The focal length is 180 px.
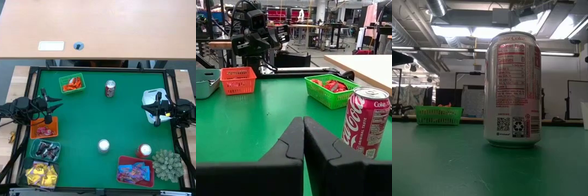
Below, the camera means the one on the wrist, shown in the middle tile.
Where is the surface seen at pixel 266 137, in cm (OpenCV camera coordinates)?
(-5.9, 8.3, 36.8)

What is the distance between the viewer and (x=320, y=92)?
0.517 metres

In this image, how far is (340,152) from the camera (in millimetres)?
65

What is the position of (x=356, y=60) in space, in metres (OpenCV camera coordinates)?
(0.361, -0.218, 1.048)

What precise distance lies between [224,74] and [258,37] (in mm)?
222

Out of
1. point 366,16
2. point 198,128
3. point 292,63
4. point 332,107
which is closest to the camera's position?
point 198,128

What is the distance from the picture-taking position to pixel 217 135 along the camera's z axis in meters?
0.363

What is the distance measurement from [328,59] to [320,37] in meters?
4.015

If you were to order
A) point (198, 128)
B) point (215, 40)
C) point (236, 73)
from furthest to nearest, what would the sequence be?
point (215, 40) → point (236, 73) → point (198, 128)

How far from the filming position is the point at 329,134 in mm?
80

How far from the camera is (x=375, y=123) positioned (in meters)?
0.284

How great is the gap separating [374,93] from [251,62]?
53.0 centimetres

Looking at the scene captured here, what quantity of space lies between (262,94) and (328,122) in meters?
0.246

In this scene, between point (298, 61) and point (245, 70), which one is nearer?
point (245, 70)

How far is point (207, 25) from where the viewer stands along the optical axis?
2019mm

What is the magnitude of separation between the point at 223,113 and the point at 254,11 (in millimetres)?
324

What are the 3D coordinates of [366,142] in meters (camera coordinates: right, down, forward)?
(0.120, 0.073, 0.299)

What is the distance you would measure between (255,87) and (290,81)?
0.496 ft

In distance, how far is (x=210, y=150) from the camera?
1.055 ft

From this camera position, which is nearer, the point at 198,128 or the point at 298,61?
the point at 198,128

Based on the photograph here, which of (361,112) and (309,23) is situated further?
(309,23)

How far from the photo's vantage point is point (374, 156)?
320mm

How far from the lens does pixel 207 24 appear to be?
199.4 cm
